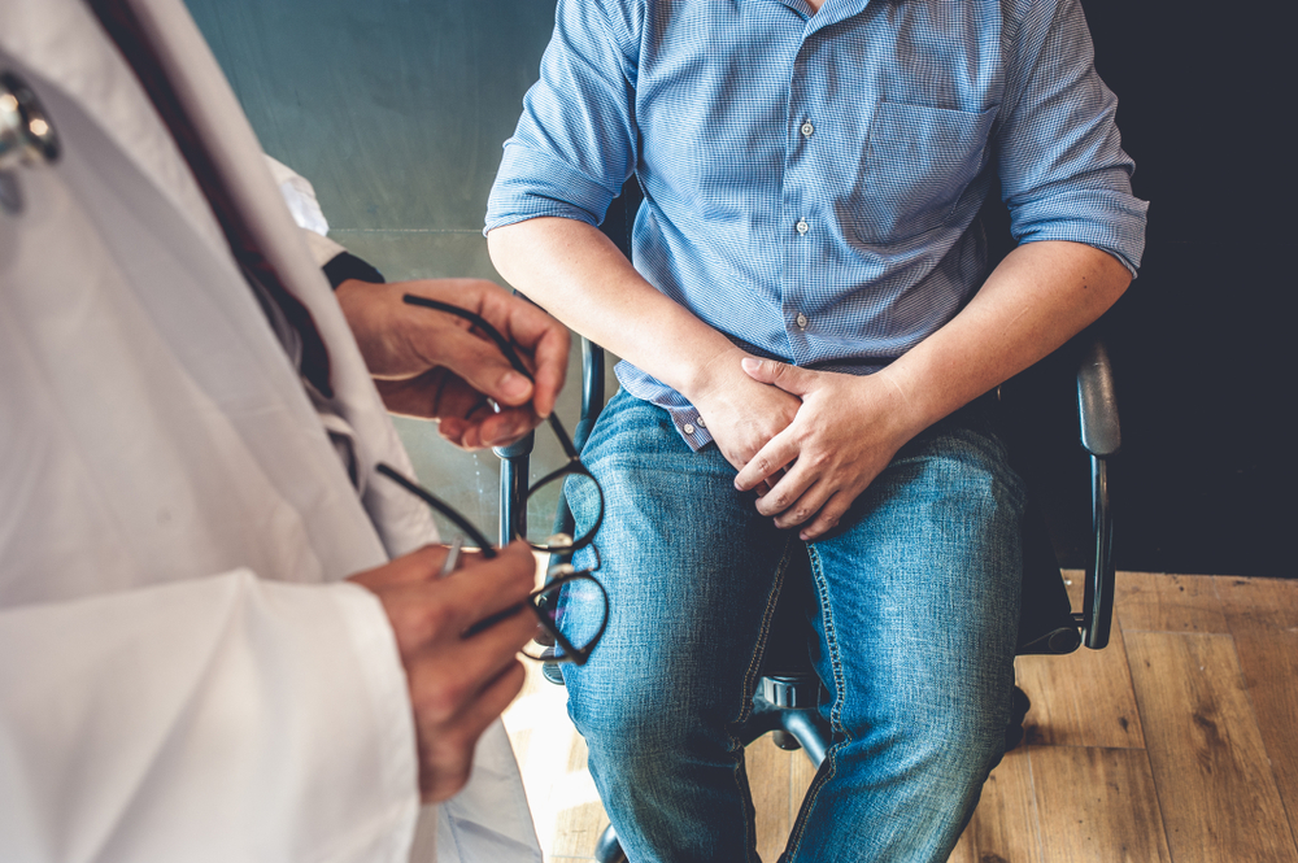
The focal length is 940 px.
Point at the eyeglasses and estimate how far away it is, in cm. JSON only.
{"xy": [549, 543], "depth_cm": 41.8}
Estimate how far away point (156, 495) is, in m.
0.306
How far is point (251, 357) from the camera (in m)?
0.322
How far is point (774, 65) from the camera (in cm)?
52.6
